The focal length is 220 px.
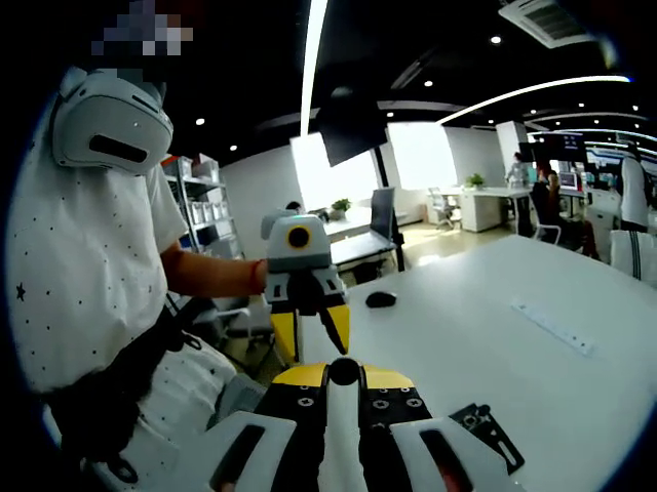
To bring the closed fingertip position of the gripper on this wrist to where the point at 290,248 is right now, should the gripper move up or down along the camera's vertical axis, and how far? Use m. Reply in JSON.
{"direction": "up", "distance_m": 0.078}

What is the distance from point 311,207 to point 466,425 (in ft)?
13.894

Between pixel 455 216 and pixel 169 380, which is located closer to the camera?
pixel 169 380

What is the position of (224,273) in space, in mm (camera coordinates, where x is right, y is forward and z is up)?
(-201, 346, -18)

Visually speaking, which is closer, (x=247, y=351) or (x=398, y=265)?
(x=398, y=265)

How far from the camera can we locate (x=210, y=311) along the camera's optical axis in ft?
5.754

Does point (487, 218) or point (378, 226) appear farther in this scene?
point (487, 218)

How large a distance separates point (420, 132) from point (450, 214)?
2.116 metres

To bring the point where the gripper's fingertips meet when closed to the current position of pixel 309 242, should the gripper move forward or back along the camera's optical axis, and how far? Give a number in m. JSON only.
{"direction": "forward", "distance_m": 0.120}

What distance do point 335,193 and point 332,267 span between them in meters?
4.122

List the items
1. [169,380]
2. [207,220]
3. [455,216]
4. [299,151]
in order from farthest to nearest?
[455,216] → [299,151] → [207,220] → [169,380]

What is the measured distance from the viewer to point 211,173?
2.327 meters

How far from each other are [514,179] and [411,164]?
238.2 cm

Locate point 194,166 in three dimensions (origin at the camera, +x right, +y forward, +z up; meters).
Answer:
(-1.823, 2.118, 1.222)

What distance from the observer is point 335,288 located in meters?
0.243

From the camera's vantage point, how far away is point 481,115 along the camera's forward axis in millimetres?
3814

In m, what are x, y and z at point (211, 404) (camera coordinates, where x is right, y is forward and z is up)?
(-0.168, 0.208, -0.188)

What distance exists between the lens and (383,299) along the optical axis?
67.2 centimetres

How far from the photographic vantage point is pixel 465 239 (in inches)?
132.08

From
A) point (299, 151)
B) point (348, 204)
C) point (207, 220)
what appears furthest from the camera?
point (299, 151)

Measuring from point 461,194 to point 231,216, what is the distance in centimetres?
407.9

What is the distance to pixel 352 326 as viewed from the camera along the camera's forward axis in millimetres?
608

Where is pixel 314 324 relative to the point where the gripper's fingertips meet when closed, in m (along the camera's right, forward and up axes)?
(-0.079, 0.533, -0.130)

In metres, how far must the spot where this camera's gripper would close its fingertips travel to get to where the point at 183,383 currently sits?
0.201

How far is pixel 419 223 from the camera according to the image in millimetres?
4905

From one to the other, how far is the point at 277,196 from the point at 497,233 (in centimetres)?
427.0

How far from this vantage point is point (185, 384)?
0.572 ft
